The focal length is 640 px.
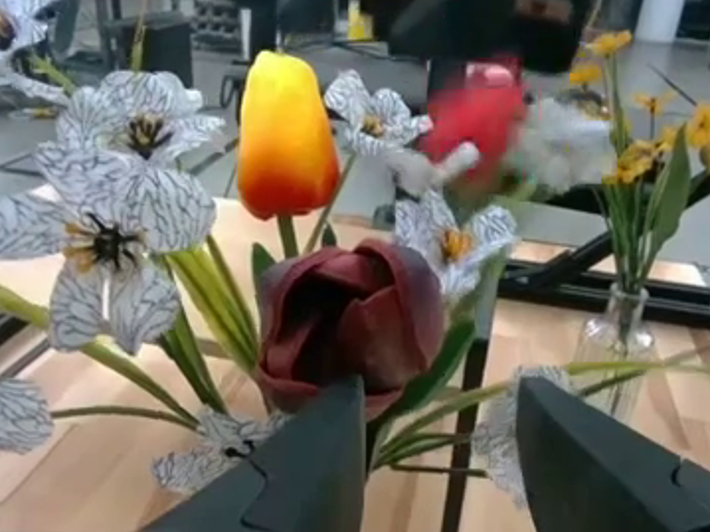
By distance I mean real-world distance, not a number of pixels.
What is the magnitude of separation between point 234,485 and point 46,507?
0.453 metres

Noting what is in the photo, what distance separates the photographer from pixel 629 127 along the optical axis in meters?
0.474

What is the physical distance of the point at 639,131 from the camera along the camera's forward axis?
0.474 meters

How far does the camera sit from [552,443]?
85mm

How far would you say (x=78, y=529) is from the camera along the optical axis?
16.94 inches

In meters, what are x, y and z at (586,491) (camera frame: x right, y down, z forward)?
(0.028, 0.027, 0.075)

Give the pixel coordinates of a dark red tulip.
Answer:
(351, 329)

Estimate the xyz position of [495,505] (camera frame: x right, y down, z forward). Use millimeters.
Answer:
(105, 179, 466)

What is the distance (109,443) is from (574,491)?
1.622 feet

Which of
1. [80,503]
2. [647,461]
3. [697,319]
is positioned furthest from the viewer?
[697,319]

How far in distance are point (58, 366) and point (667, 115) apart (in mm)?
557

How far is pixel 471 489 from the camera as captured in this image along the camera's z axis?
480 millimetres

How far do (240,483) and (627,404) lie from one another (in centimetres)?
55.1

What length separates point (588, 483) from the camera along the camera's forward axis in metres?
0.074

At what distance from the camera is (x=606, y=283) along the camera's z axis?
2.511 ft

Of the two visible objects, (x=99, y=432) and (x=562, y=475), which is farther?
(x=99, y=432)

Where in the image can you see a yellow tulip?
(285, 129)

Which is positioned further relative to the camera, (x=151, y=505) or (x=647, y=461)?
(x=151, y=505)

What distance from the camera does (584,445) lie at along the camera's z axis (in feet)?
0.250
